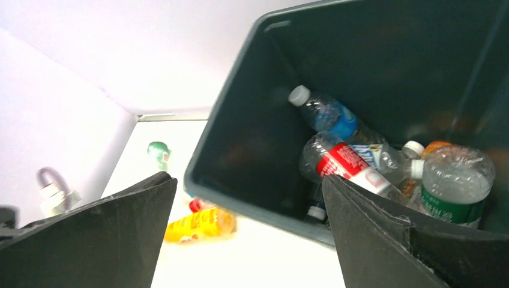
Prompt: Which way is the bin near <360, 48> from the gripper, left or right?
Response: right

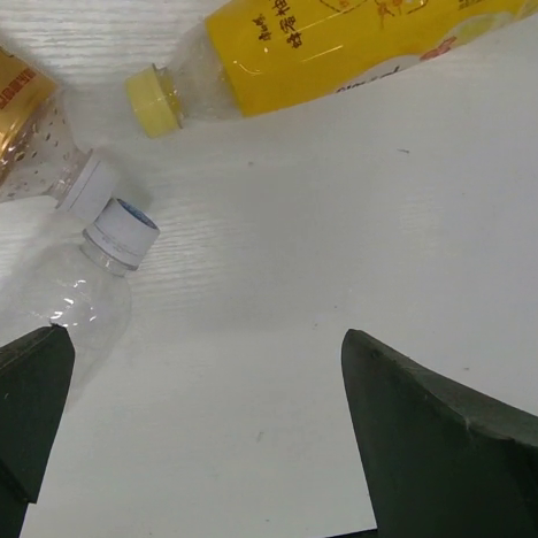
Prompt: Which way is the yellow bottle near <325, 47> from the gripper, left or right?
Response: right

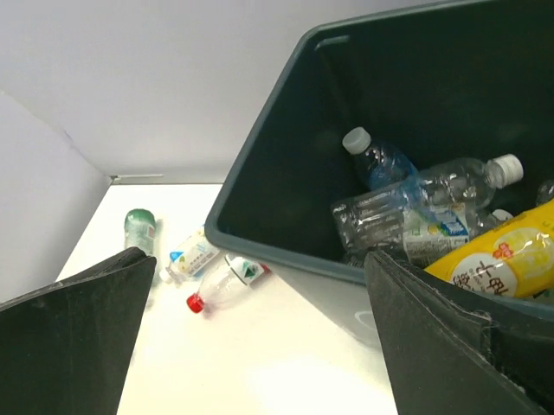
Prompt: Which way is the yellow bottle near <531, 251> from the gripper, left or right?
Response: right

